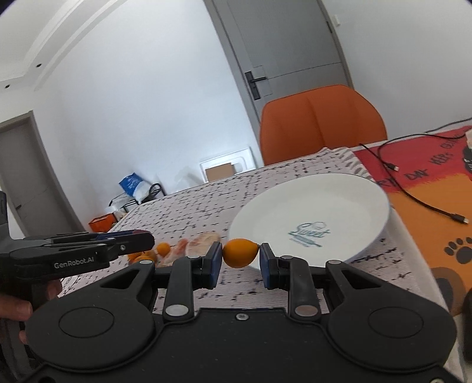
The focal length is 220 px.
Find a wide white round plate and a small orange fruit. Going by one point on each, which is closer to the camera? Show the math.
Wide white round plate: pixel (318, 218), depth ≈ 29.1 cm
Small orange fruit: pixel (239, 252), depth ≈ 13.1 cm
Compare the depths: 13.1 < 29.1
Closer to the camera: small orange fruit
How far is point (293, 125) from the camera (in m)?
0.747
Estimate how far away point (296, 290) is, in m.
0.069
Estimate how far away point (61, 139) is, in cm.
195.7
